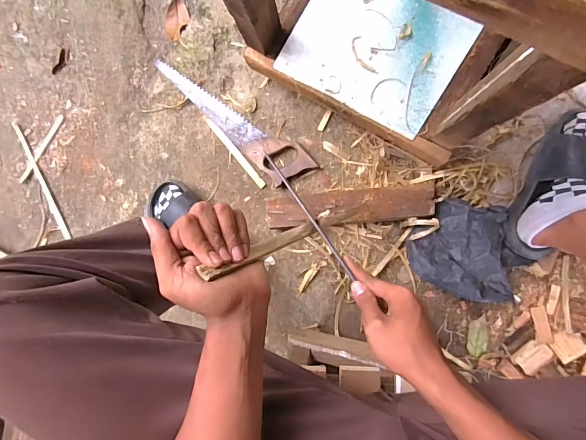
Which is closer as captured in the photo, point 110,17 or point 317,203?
point 317,203

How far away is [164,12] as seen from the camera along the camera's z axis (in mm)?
866

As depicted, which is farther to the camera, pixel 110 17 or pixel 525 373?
pixel 110 17

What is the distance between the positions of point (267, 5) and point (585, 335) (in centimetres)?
82.1

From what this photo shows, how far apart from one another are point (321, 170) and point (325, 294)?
263 millimetres

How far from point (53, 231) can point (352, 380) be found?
0.791m

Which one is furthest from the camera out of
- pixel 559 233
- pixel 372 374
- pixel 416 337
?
pixel 559 233

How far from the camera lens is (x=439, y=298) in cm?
75.7

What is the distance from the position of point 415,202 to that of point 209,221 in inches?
19.85

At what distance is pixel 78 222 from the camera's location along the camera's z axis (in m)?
0.872

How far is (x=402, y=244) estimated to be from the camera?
0.753m

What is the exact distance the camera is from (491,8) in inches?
9.80

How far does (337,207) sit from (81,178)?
62.2 centimetres

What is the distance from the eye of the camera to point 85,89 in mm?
864

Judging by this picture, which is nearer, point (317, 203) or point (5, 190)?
point (317, 203)

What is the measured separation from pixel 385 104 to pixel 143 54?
584mm

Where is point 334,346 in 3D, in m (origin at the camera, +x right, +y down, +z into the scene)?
(0.075, 0.230, 0.676)

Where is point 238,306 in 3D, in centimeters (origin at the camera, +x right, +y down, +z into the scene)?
(-4.5, 7.1, 30.2)

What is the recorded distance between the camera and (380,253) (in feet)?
2.498

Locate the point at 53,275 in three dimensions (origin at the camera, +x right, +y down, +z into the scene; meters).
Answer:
(-0.252, 0.058, 0.380)

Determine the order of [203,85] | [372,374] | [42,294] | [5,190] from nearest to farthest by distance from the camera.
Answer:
1. [42,294]
2. [372,374]
3. [203,85]
4. [5,190]

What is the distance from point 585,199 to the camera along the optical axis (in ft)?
1.976

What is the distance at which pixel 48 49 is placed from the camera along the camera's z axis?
0.886 m
